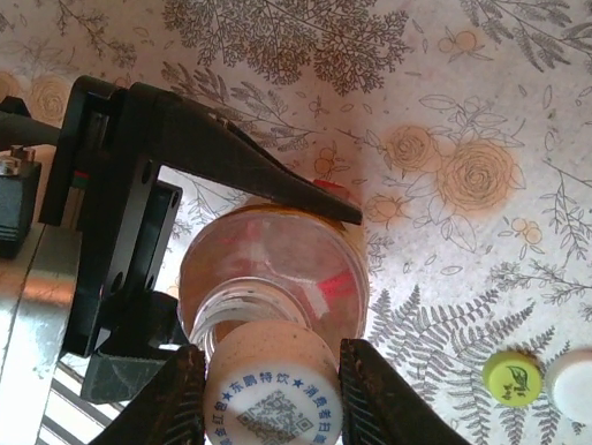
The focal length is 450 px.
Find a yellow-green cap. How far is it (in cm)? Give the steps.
Position in the image: (513, 378)
Opposite edges: (512, 351), (512, 406)
Size in pixels = 406 - 351 = 55 px
True size ≈ 3.2 cm
Distance = focal length · true size / size in pixels = 450 · 3.2 / 55 = 26.2 cm
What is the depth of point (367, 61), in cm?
26.5
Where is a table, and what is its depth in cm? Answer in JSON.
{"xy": [492, 72], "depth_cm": 25.3}
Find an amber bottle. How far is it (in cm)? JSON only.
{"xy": [283, 262], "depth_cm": 13.9}
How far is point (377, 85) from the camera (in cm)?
26.6
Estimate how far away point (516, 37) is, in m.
0.249
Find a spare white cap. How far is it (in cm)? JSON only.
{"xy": [586, 385], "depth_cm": 25.3}
